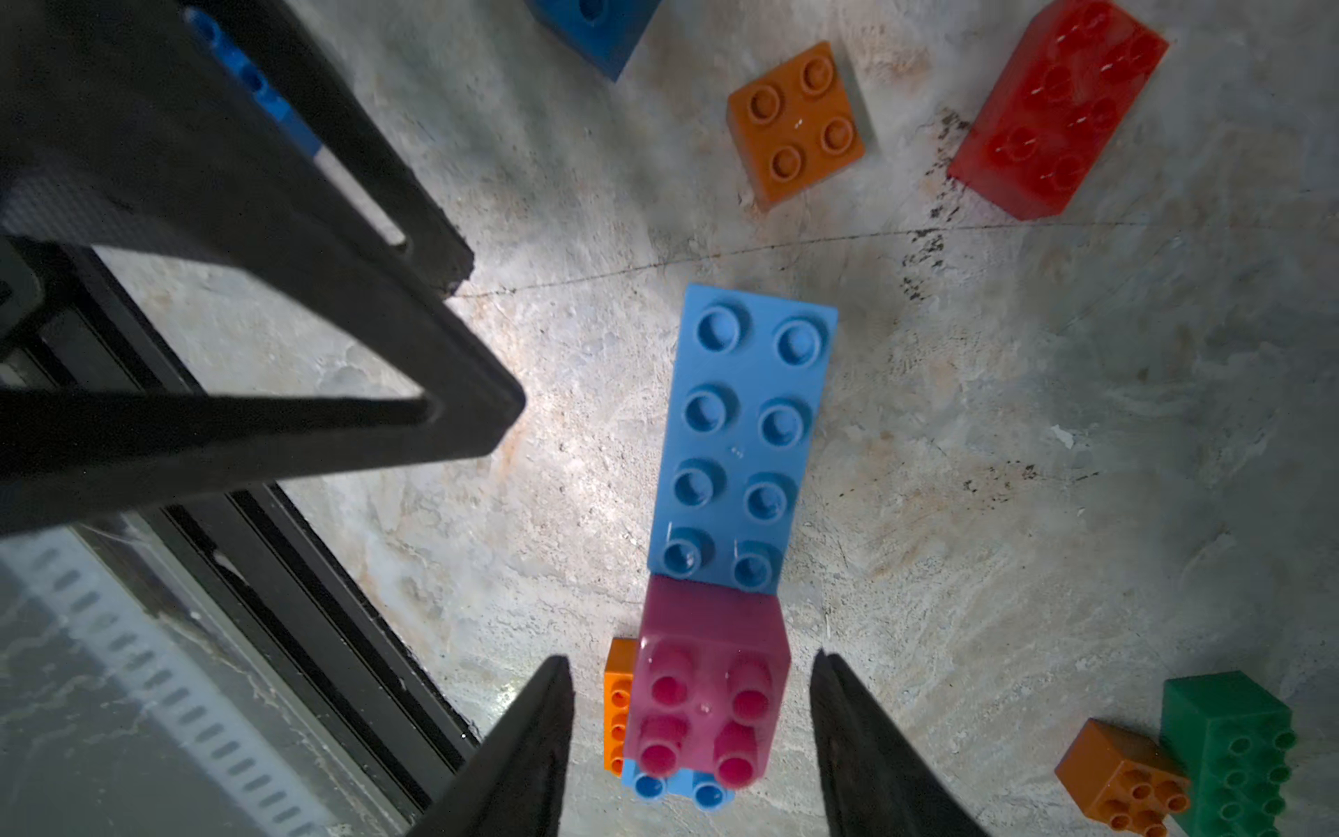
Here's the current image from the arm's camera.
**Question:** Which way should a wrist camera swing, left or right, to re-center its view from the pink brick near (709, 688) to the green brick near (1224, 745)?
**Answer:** Right.

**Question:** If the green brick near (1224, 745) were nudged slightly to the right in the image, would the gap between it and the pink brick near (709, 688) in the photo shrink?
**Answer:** No.

